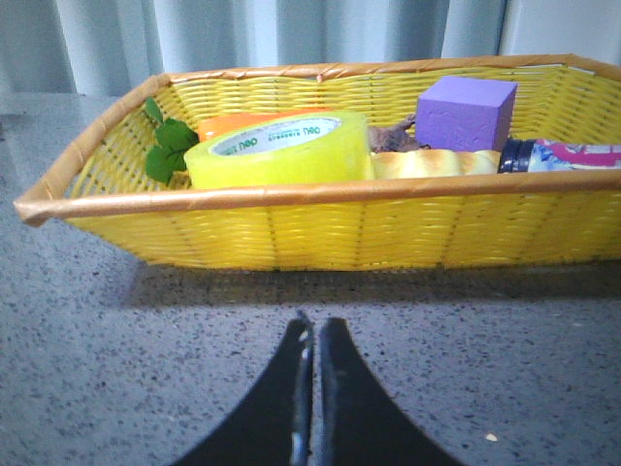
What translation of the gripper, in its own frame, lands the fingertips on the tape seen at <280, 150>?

left: 17 mm; up: 19 mm; forward: 147 mm

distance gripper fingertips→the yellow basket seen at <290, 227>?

118 mm

